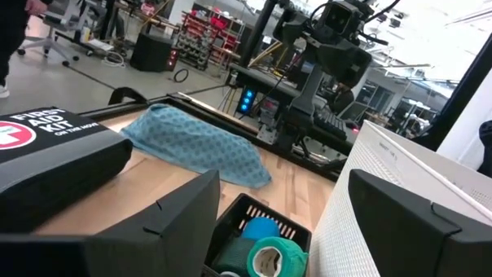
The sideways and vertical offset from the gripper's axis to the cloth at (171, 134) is 17.7 centimetres to the left and 11.1 centimetres down.
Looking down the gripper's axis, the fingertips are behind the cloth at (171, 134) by 35.0 centimetres.
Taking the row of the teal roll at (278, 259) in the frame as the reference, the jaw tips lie above it.
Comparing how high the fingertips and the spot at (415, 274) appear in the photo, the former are higher.
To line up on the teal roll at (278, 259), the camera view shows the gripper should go down.
